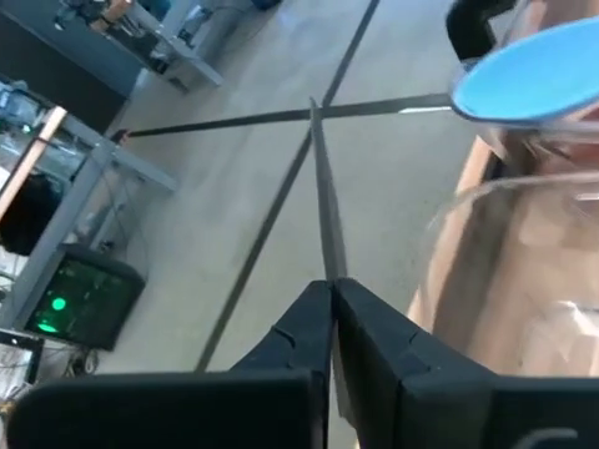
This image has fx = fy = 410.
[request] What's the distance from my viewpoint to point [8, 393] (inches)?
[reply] 104.1 inches.
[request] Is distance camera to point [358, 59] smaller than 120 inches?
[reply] Yes.
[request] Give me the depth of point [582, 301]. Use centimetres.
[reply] 20.2 centimetres.
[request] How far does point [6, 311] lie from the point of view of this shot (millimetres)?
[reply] 2198 millimetres.
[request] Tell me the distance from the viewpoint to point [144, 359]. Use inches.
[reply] 80.4 inches.
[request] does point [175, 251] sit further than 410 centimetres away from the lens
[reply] No.
